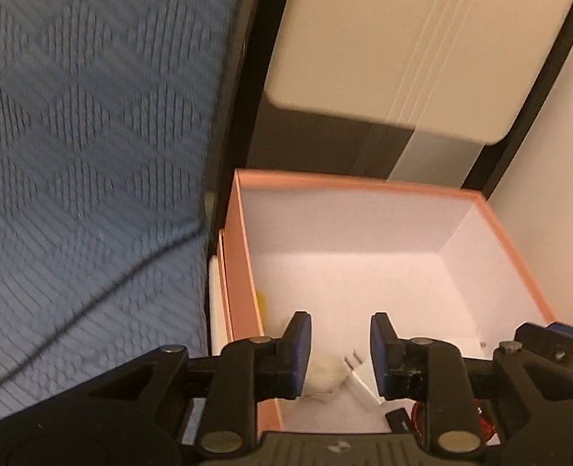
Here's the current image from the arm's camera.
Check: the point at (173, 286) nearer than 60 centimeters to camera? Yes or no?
yes
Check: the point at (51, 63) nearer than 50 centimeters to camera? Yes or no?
yes
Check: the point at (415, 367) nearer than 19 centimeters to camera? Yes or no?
yes
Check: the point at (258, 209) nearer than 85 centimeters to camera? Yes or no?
yes
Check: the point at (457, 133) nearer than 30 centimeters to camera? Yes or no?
no
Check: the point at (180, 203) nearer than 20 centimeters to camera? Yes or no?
no
